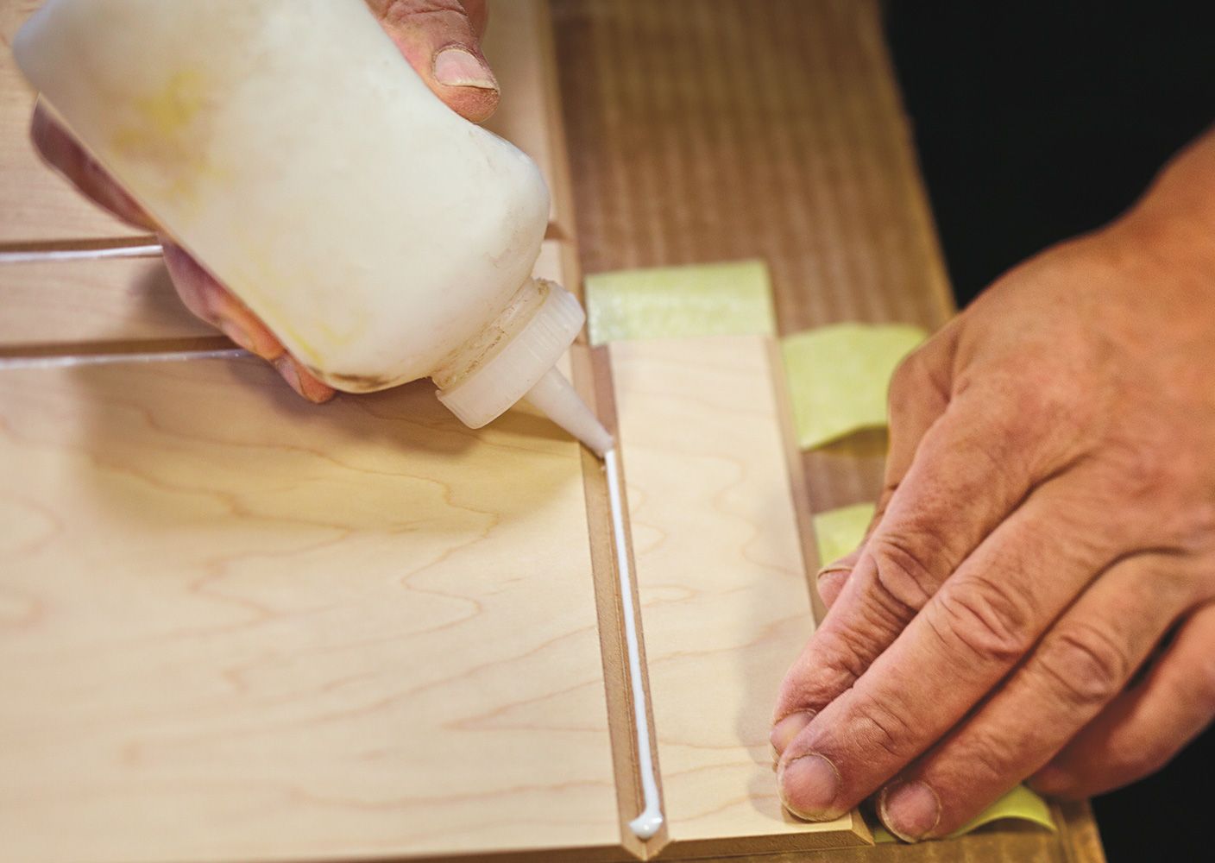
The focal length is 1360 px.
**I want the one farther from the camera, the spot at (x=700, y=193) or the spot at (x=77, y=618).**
the spot at (x=700, y=193)

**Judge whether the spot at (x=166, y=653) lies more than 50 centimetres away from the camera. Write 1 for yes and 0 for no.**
0

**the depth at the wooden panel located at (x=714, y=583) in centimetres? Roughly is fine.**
30 centimetres

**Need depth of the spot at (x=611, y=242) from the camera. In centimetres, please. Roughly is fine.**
39 centimetres

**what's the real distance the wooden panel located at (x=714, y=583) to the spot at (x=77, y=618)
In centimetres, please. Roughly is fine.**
13 centimetres

